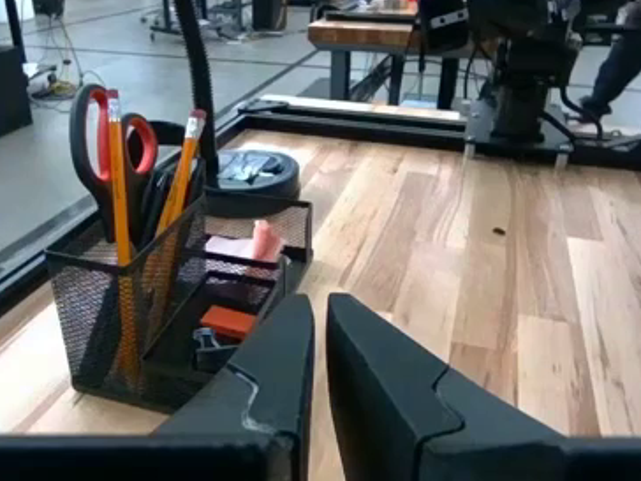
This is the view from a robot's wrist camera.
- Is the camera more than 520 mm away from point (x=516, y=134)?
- Yes.
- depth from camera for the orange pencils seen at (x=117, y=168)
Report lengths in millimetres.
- 335 mm.
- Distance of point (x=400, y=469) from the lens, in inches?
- 2.6 in.
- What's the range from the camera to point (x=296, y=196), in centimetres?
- 60.5 cm.
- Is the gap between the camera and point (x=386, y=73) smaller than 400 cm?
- Yes.
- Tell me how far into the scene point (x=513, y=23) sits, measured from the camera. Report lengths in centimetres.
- 50.7 cm.
